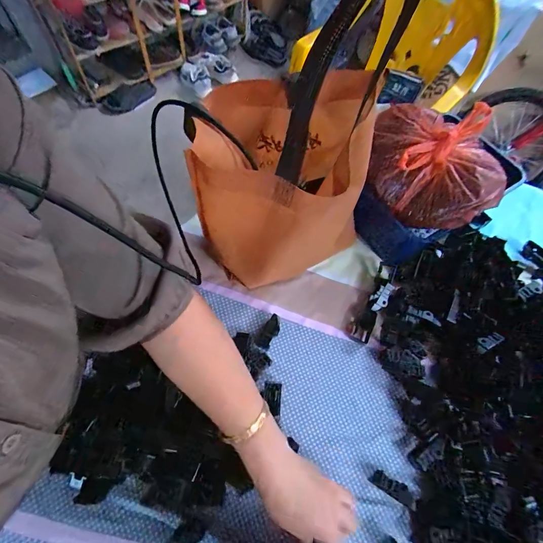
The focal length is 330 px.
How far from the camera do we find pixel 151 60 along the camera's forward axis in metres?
1.919

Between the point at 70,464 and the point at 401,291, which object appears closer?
the point at 70,464

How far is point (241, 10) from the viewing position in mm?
2116

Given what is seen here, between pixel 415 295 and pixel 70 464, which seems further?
pixel 415 295

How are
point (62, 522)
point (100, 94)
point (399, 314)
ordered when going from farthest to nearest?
point (100, 94) > point (399, 314) > point (62, 522)

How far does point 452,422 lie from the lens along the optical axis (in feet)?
1.367

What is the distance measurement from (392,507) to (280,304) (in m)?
0.283

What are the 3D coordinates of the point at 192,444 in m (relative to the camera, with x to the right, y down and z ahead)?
(-0.091, 0.201, 0.383)

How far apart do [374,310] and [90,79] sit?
83.13 inches

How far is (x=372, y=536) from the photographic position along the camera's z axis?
14.78 inches

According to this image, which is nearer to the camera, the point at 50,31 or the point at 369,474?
the point at 369,474

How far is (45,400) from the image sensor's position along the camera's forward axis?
238mm

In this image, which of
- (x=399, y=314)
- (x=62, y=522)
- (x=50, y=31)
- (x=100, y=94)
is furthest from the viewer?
(x=100, y=94)

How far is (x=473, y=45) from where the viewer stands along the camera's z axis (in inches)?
58.94

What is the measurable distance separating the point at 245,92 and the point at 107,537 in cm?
51.7

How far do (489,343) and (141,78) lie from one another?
7.093 ft

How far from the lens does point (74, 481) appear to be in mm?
374

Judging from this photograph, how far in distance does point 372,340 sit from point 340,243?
0.148 meters

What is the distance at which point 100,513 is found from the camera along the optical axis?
369 millimetres

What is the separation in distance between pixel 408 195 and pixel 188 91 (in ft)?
6.404

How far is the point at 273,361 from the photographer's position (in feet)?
1.486

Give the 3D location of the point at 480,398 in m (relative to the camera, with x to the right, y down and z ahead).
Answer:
(0.265, 0.161, 0.418)

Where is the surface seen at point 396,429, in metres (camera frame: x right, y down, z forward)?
(0.162, 0.205, 0.426)
